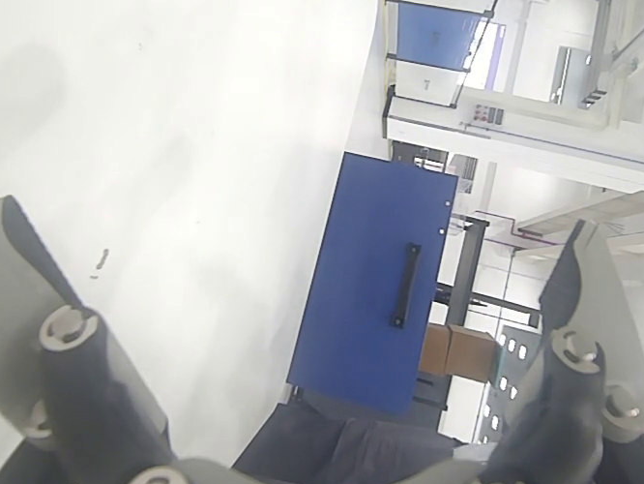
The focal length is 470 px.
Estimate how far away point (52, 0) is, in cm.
12.0
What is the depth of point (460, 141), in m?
6.390
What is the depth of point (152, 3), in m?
0.163
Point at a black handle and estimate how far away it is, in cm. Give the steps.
Position in the image: (414, 249)
Opposite edges: (396, 327), (415, 243)
Apparent size = sqrt((415 - 396)**2 + (327 - 243)**2) = 86 px
Actual size ~ 14.0 cm
Depth = focal length * actual size / apparent size = 470 * 14.0 / 86 = 76.5 cm
